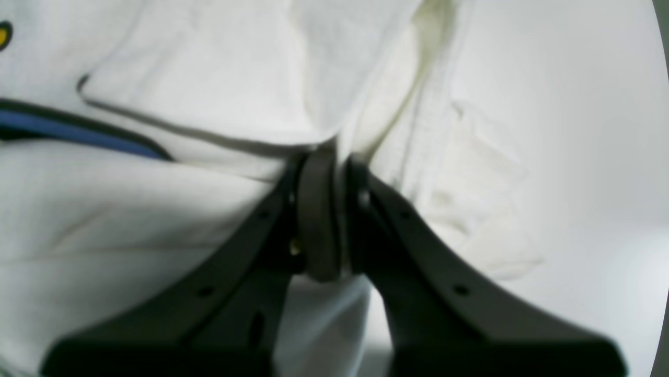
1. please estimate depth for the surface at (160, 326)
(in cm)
Roughly 4.9 cm.
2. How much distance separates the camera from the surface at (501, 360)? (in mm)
Roughly 38 mm.
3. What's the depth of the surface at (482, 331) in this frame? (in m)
Roughly 0.046 m.
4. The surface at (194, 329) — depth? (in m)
Roughly 0.048 m.
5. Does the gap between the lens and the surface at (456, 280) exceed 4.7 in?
No.
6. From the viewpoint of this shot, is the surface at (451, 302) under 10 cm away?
Yes.
